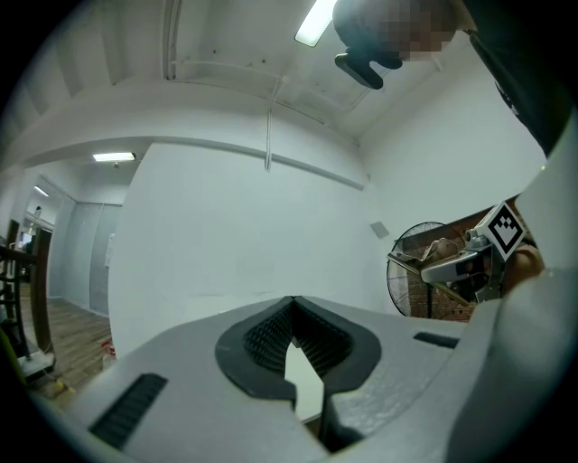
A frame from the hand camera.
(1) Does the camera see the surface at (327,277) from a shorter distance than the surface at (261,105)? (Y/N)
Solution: Y
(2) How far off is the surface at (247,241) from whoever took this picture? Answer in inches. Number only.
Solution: 33.7
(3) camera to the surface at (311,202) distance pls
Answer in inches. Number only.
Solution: 46.7
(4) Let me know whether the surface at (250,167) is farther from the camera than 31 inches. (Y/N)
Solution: Y
